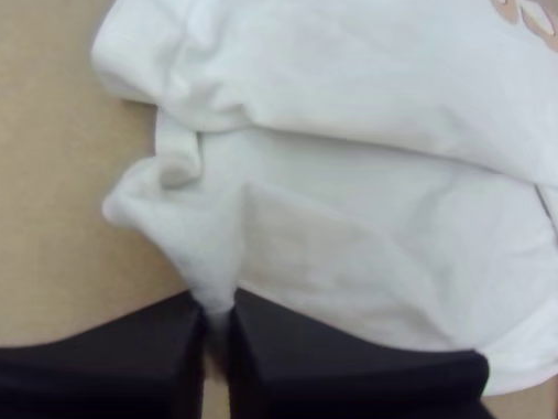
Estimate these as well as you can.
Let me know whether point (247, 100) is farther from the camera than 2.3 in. Yep
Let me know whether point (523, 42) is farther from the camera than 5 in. Yep
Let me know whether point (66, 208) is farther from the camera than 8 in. Nope
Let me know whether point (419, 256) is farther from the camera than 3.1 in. Yep
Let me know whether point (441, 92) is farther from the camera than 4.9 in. Yep
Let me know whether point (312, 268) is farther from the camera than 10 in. Nope
